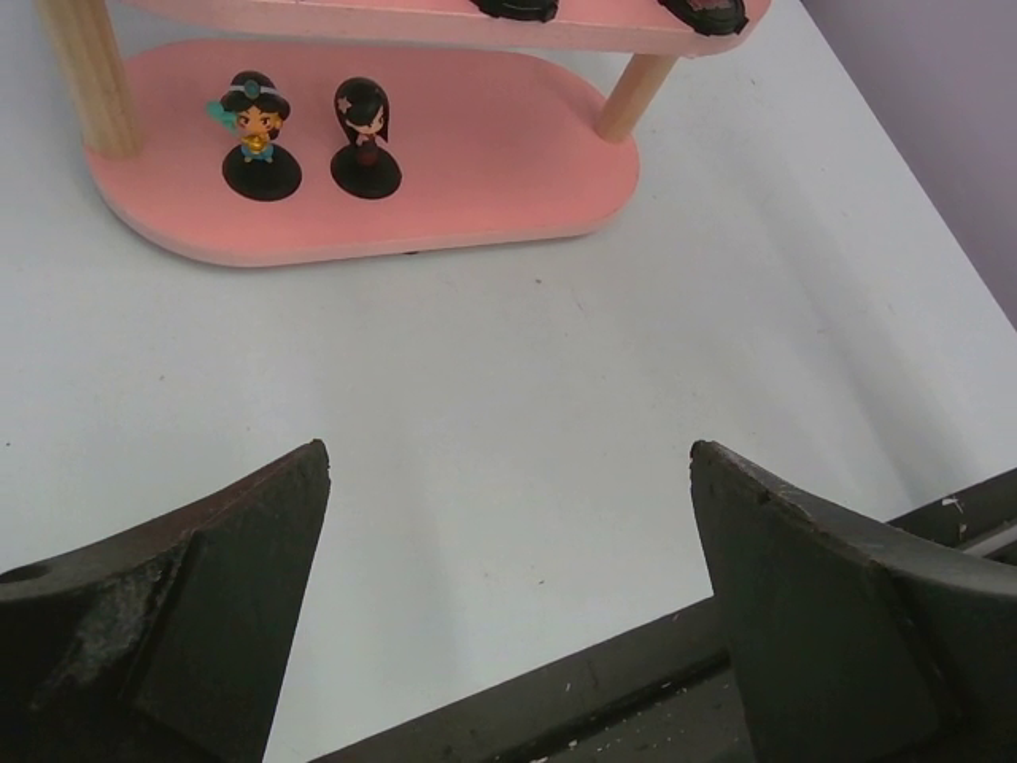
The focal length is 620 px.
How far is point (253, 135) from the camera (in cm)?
36.9
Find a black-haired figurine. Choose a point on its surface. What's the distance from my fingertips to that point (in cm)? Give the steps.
Where the fingertips would meet: pixel (506, 460), depth: about 14.9 cm
Black-haired figurine: pixel (366, 170), depth: about 41.5 cm
Forward = object depth - fingertip depth = 41.5 - 14.9 = 26.6 cm
Right of the fingertips: about -9.7 cm
Down from the fingertips: about -16.2 cm
Distance = sqrt(forward^2 + right^2 + down^2) = sqrt(26.6^2 + (-9.7)^2 + (-16.2)^2) = 32.6 cm
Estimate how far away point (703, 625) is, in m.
0.40
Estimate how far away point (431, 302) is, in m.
0.43
